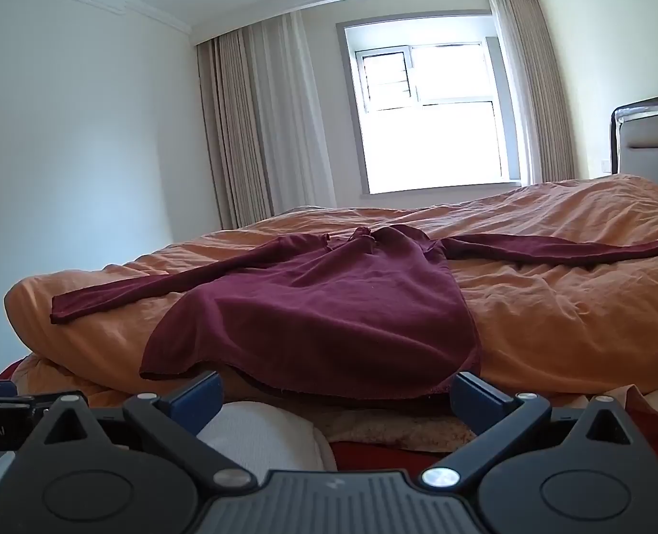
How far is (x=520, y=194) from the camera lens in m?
1.004

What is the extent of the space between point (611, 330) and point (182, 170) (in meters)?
3.062

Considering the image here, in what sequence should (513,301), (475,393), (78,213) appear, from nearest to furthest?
(475,393) < (513,301) < (78,213)

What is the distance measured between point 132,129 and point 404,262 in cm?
244.7

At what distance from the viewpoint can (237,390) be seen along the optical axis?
0.321 m

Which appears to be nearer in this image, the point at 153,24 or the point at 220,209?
the point at 153,24

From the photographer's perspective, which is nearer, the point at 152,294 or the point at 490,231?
the point at 152,294

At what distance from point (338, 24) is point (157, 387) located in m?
3.419

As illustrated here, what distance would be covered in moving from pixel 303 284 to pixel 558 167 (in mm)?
2948

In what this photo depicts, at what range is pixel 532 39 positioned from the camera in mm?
2265

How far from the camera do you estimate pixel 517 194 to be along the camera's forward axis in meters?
1.020

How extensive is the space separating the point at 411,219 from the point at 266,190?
242.8 centimetres

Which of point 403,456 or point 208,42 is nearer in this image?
point 403,456

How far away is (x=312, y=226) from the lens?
0.982 metres

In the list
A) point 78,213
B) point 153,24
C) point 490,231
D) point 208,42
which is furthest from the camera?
point 208,42

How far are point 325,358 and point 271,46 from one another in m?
3.372

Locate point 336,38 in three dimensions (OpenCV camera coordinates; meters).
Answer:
(0.055, -2.132, 2.816)

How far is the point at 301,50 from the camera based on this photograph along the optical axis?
2805mm

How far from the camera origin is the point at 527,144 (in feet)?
8.387

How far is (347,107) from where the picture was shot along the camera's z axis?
2986mm

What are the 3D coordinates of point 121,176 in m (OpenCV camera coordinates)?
(-1.409, -0.640, 2.069)

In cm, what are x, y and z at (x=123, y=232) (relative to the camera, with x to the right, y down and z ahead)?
(-136.4, -25.0, 208.4)

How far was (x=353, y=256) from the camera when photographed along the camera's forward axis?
2.066 feet
